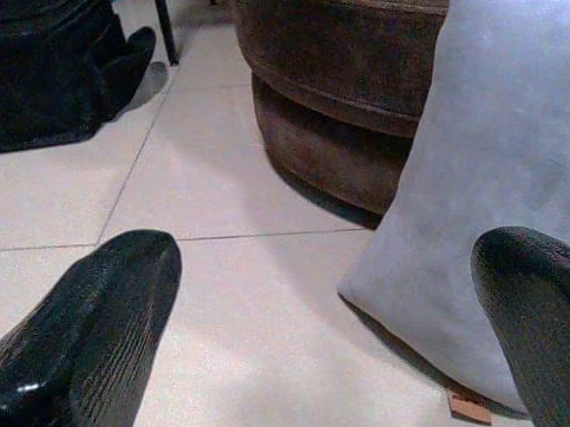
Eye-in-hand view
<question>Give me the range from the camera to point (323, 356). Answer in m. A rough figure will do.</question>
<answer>0.57 m</answer>
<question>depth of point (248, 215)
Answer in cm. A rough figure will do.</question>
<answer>80 cm</answer>
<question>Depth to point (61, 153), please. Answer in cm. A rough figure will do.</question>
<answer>102 cm</answer>
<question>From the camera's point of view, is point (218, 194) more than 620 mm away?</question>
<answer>Yes</answer>
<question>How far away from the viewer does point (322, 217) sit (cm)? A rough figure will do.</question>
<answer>78 cm</answer>
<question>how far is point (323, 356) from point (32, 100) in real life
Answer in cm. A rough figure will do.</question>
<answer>80 cm</answer>
